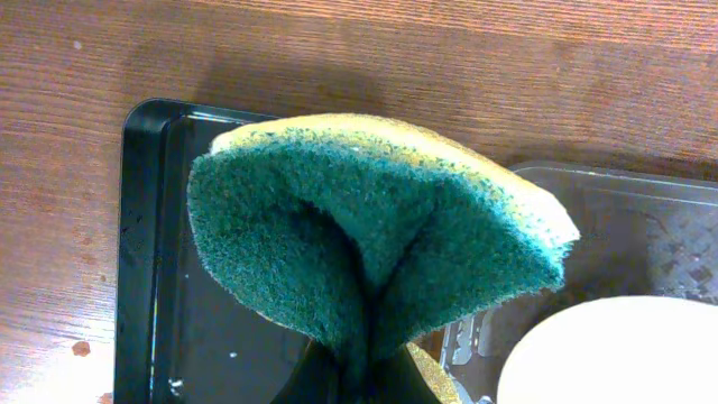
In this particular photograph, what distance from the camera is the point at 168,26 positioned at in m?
0.258

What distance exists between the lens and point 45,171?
0.922ft

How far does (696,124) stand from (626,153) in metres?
0.047

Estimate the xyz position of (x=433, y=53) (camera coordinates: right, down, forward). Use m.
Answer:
(0.050, -0.103, 0.249)

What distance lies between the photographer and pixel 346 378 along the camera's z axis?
2.55 inches

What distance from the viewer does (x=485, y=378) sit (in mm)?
279

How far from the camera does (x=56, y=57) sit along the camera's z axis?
0.268m

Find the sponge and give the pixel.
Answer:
[370, 247]

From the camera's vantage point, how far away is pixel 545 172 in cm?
25.4

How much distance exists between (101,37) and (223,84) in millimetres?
97

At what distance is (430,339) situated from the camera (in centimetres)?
27.7

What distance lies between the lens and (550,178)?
25.4cm

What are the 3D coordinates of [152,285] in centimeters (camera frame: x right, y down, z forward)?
(-16.2, 6.4, 28.2)

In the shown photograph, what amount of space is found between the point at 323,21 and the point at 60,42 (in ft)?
0.645

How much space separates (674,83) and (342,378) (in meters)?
0.299

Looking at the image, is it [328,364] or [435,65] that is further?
[435,65]

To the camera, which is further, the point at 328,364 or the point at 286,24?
the point at 286,24

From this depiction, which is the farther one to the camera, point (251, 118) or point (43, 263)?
point (43, 263)
